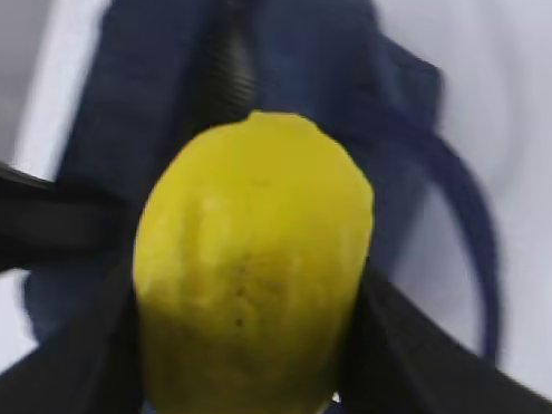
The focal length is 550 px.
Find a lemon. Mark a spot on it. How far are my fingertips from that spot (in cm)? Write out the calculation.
Where the fingertips would meet: at (242, 287), depth ≈ 12.1 cm
Lemon: at (253, 234), depth ≈ 9.0 cm
Ahead = object depth - fingertip depth = 9.0 - 12.1 = -3.1 cm
Right of the fingertips ≈ 0.2 cm
Down from the fingertips ≈ -1.5 cm
Distance = √(ahead² + right² + down²) = √((-3.1)² + 0.2² + (-1.5)²) = 3.4 cm
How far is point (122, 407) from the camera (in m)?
0.09
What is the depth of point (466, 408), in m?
0.07
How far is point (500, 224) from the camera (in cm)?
32.4
